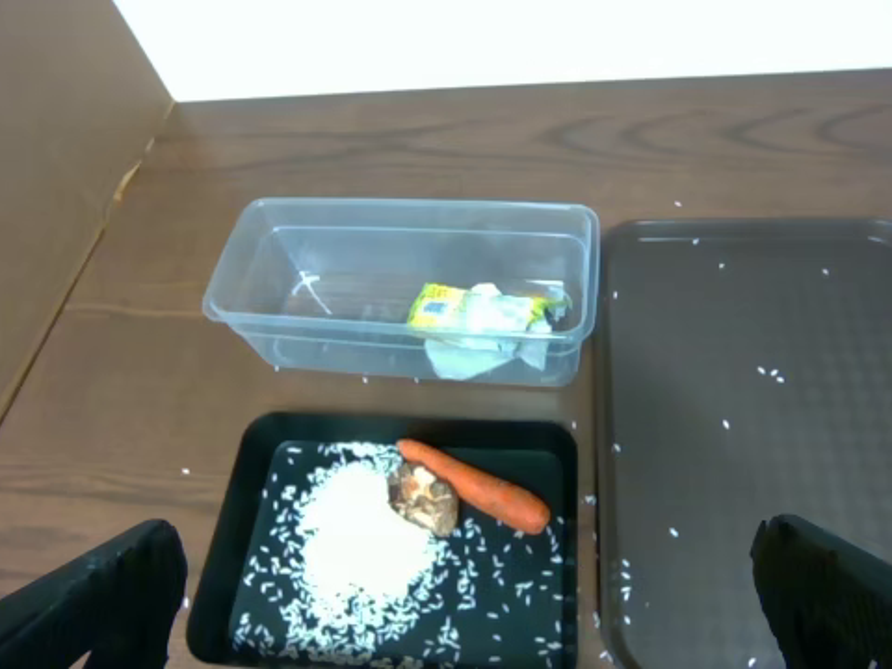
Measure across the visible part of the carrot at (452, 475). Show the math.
True span: about 13.0 cm
Edge pixels: (400, 449), (547, 522)
Span in pixels = sqrt((547 - 400)^2 + (522 - 449)^2) = 164 px
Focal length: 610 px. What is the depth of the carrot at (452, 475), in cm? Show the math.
Depth = focal length * true span / span in pixels = 610 * 13.0 / 164 = 48.4 cm
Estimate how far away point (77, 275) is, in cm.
67.4
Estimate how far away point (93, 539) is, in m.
0.502
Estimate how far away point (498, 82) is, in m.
0.759
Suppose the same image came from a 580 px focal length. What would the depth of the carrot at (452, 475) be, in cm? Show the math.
Depth = focal length * true span / span in pixels = 580 * 13.0 / 164 = 46.0 cm
